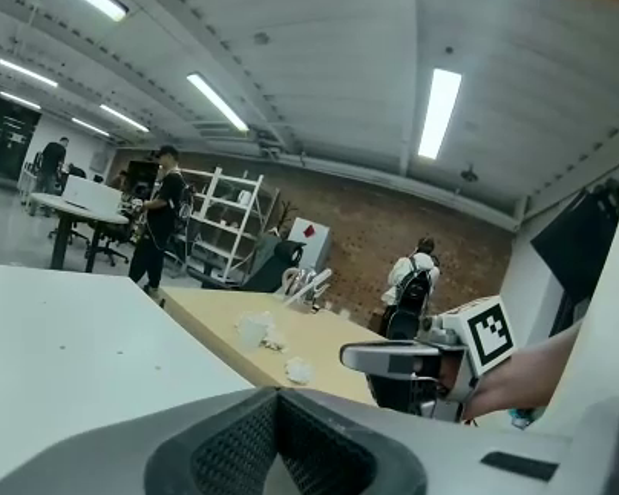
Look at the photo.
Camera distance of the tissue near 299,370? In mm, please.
Approx. 462 millimeters.
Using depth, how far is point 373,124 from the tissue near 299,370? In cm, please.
Approx. 313.1 centimeters.
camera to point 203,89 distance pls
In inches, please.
Approx. 92.9 inches.
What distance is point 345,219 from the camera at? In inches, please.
Approx. 149.7 inches.
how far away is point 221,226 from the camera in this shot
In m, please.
Approx. 3.778 meters.
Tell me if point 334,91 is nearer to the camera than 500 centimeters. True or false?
True.
